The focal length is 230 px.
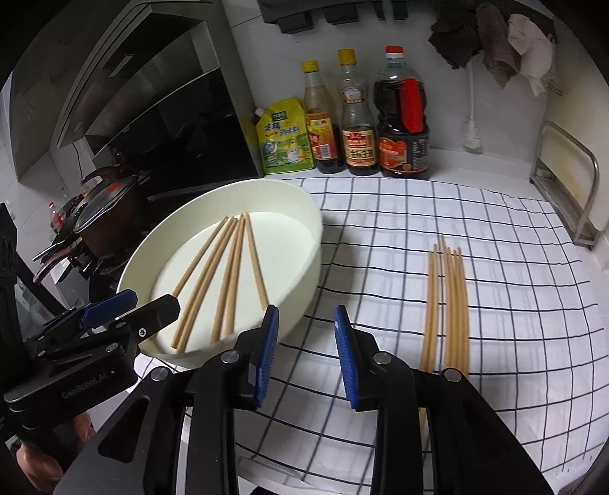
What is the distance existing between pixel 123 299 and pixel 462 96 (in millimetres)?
596

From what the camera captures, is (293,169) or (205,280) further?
(293,169)

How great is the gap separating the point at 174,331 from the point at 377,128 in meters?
0.46

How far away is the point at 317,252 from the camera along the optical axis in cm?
20.6

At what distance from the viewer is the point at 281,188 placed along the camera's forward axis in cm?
31.6

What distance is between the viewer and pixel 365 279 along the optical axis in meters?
0.27

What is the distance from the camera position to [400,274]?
0.26m

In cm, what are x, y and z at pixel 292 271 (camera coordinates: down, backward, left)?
(1.3, -27.0, 1.6)

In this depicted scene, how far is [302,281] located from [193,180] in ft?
1.87

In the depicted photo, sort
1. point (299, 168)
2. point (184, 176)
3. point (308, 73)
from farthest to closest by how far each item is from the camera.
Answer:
point (184, 176) → point (299, 168) → point (308, 73)

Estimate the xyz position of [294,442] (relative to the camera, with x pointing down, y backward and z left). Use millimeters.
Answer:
(158, -157, 10)

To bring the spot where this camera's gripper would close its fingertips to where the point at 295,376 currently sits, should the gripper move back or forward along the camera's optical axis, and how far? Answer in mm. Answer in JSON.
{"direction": "forward", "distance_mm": 76}

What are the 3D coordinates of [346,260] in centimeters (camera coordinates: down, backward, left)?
(0.1, -29.4, -5.2)

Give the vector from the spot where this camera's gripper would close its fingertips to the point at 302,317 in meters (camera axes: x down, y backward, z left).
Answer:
(0.027, -0.122, 0.005)

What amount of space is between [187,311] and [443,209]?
1.276ft

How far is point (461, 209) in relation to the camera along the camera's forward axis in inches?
11.88

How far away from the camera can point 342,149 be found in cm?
44.4

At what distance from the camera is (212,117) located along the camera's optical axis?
42.8 centimetres

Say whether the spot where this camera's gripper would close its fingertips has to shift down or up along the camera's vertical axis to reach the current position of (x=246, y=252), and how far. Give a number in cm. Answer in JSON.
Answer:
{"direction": "up", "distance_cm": 4.7}

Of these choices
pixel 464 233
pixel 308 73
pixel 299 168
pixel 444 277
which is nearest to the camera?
pixel 444 277

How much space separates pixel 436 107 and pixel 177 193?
2.419ft

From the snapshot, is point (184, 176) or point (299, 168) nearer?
point (299, 168)

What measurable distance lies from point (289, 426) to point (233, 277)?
18.0 cm

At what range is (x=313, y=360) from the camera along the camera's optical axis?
0.703 feet

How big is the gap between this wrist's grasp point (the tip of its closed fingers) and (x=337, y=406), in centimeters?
10.8

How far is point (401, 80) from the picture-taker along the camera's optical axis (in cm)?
27.1
